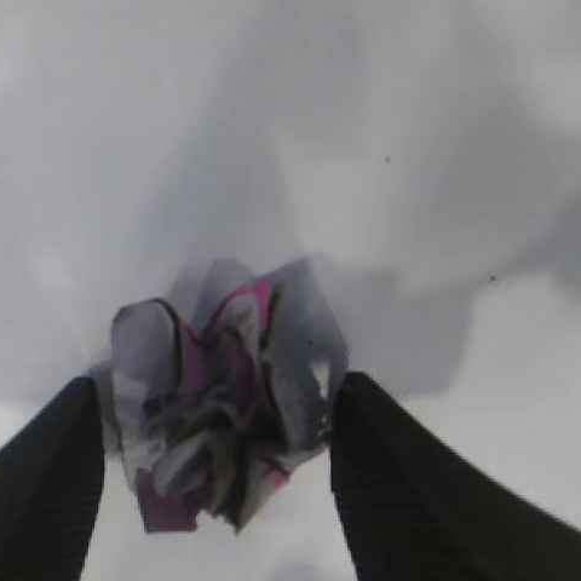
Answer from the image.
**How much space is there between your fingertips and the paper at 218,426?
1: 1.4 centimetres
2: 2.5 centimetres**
2

